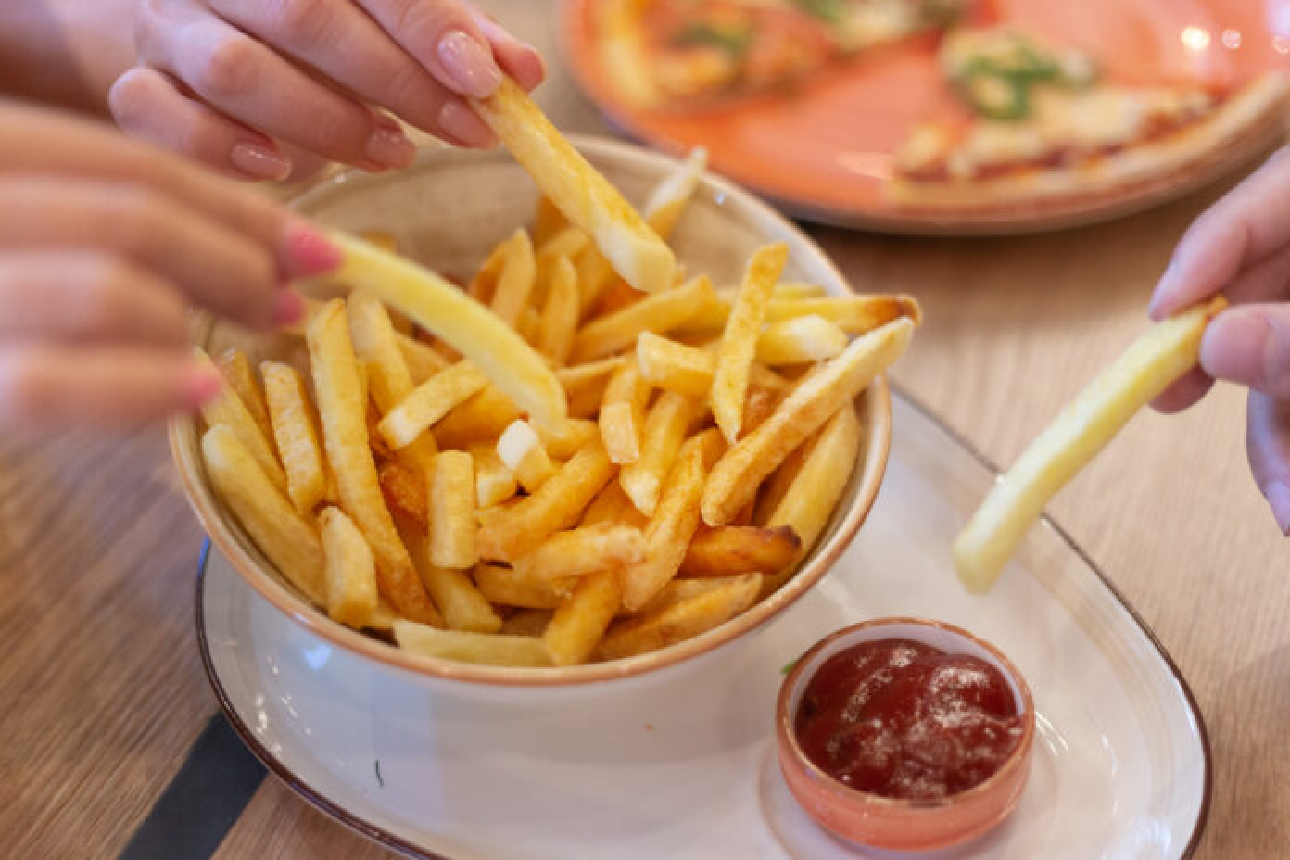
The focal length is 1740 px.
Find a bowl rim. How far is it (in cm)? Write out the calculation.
Pixel: (601, 670)
Edges: (228, 558), (890, 430)
Size in pixels = √((890 − 228)² + (558 − 430)²) = 674 px
Real size ≈ 14.7 cm
Distance = focal length × real size / size in pixels = 1740 × 14.7 / 674 = 37.9 cm
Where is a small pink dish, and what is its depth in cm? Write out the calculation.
Pixel: (892, 810)
Edges: (775, 710), (1020, 792)
Size in pixels = √((1020 − 775)² + (792 − 710)²) = 258 px
Real size ≈ 5.5 cm
Distance = focal length × real size / size in pixels = 1740 × 5.5 / 258 = 37.1 cm
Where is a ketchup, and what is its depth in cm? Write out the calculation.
Pixel: (907, 720)
Edges: (797, 714), (1022, 725)
Size in pixels = √((1022 − 797)² + (725 − 714)²) = 225 px
Real size ≈ 4.9 cm
Distance = focal length × real size / size in pixels = 1740 × 4.9 / 225 = 37.9 cm
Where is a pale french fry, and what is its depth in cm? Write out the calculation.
Pixel: (358, 462)
Edges: (317, 314), (410, 618)
Size in pixels = √((410 − 317)² + (618 − 314)²) = 318 px
Real size ≈ 7.2 cm
Distance = focal length × real size / size in pixels = 1740 × 7.2 / 318 = 39.4 cm
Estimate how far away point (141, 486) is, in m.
0.481
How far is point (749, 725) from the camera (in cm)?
41.2
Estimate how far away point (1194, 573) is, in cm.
45.8
